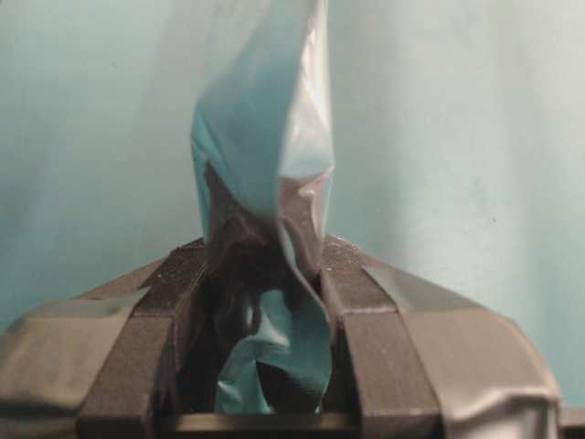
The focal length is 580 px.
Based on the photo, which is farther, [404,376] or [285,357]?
[285,357]

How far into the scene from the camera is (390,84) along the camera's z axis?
0.667ft

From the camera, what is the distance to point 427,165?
0.614ft

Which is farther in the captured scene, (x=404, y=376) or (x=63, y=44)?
(x=63, y=44)

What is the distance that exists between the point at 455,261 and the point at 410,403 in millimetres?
110

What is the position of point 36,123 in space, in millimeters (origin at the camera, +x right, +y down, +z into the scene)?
(-75, -28, 176)

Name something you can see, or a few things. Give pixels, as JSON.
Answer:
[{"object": "bag", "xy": [266, 137]}]

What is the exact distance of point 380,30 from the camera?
21.6cm

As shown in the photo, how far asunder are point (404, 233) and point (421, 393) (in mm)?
108

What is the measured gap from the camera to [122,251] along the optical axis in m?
0.159

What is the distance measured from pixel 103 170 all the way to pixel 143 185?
13 millimetres

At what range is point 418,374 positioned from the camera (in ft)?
0.242

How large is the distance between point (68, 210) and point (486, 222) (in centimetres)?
12.4

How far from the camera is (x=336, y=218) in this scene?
0.175 meters

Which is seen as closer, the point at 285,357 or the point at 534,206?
the point at 285,357

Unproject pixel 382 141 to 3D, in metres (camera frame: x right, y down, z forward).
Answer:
(0.033, -0.024, 0.191)

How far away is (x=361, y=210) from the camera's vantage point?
0.178 m

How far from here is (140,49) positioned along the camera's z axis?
7.74 inches
